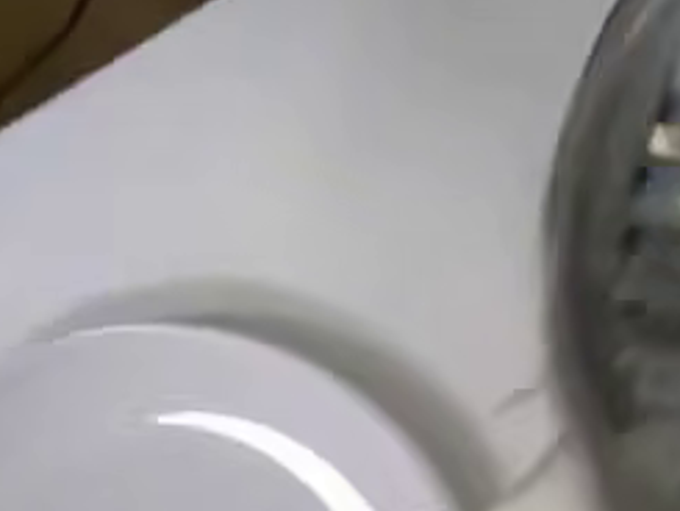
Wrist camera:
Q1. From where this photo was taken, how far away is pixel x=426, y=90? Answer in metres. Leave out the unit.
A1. 0.455

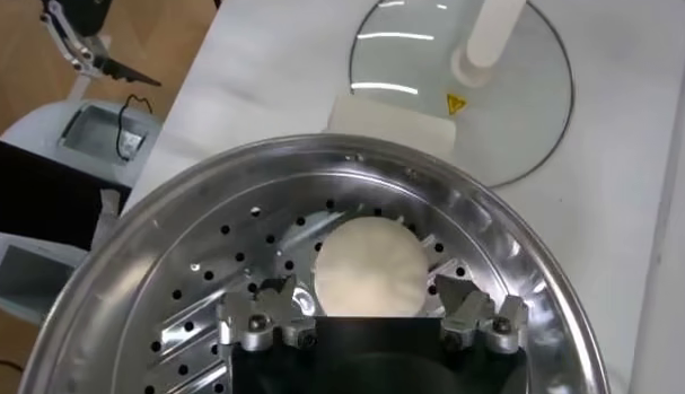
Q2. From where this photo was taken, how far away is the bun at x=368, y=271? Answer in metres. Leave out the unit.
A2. 0.240

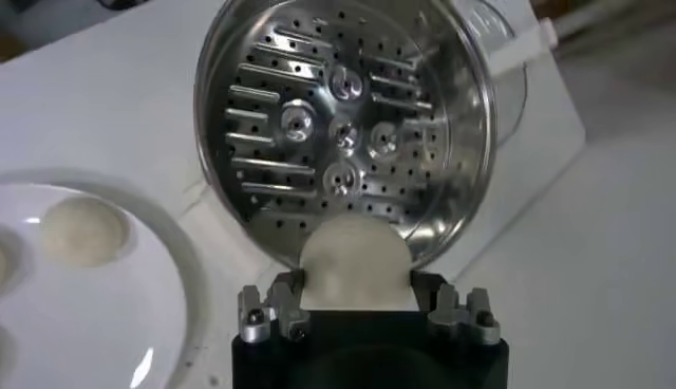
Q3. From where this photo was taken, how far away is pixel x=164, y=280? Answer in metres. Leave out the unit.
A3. 0.421

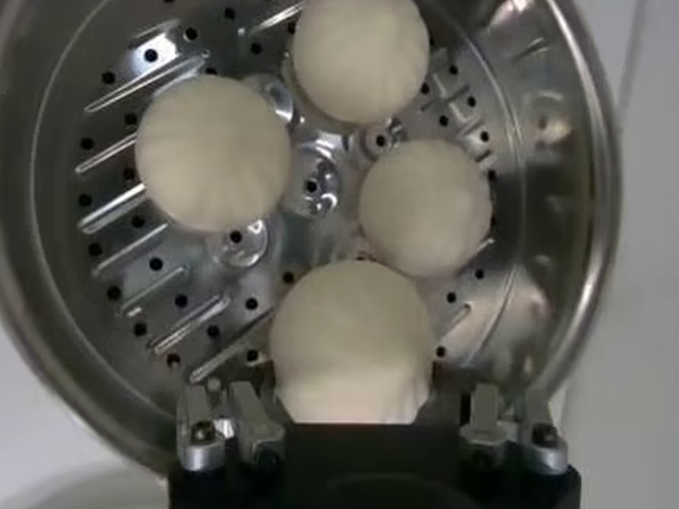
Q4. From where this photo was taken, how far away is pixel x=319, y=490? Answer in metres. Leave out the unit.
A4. 0.135

